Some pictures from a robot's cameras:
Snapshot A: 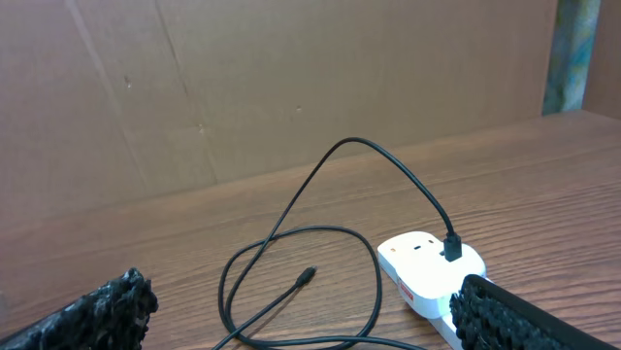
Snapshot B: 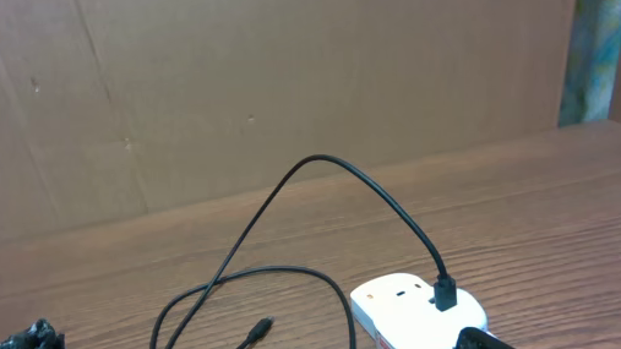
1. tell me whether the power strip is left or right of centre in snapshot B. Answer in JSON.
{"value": "right"}
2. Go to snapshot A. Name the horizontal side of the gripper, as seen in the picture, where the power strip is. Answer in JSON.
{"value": "right"}
